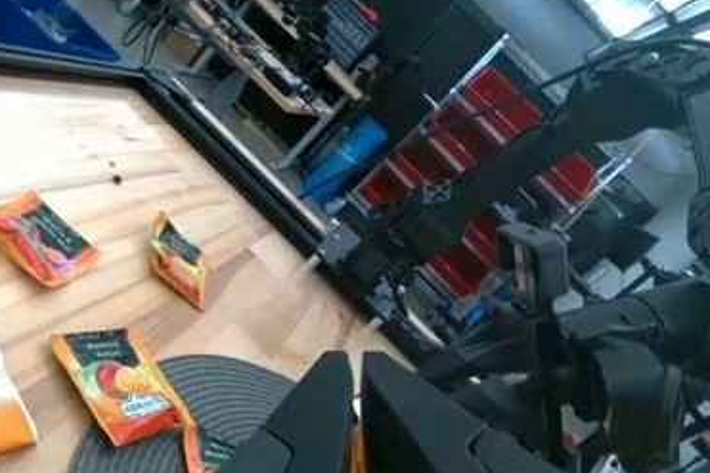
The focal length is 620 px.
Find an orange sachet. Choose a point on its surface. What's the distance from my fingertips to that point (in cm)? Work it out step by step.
Where the fingertips would meet: pixel (359, 384), depth ≈ 11.0 cm
Orange sachet: pixel (31, 232), depth ≈ 40.4 cm
Ahead = object depth - fingertip depth = 40.4 - 11.0 = 29.4 cm
Right of the fingertips ≈ -18.7 cm
Down from the fingertips ≈ -4.8 cm
Straight-line distance = √(ahead² + right² + down²) = √(29.4² + (-18.7)² + (-4.8)²) = 35.2 cm
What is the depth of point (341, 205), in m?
4.84
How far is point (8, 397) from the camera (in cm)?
28.7
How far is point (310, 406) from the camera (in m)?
0.08
